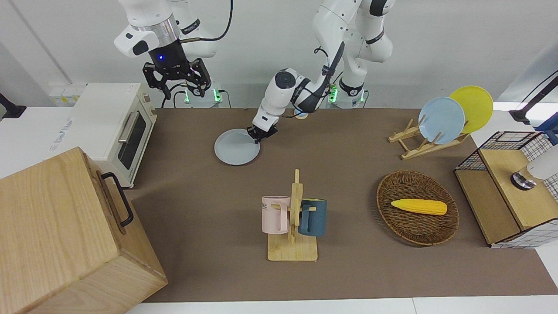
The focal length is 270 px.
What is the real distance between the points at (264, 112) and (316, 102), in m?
0.183
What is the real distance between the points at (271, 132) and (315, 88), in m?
0.272
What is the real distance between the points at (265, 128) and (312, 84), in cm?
22.4
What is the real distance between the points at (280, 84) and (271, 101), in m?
0.070
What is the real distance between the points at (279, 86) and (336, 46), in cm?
22.6
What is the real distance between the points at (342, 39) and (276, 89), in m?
0.272
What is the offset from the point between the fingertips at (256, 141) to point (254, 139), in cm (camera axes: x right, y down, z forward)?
-0.7, -0.8, -2.2
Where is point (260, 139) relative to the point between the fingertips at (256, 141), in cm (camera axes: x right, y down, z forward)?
1.7, -0.7, -2.7
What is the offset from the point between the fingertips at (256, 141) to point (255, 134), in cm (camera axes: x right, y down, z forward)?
0.0, -2.6, -4.8
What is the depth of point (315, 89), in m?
0.910
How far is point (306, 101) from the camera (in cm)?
91.6
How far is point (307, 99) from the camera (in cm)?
91.3
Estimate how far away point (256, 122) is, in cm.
92.2
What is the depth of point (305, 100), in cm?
91.5
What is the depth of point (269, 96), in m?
0.876
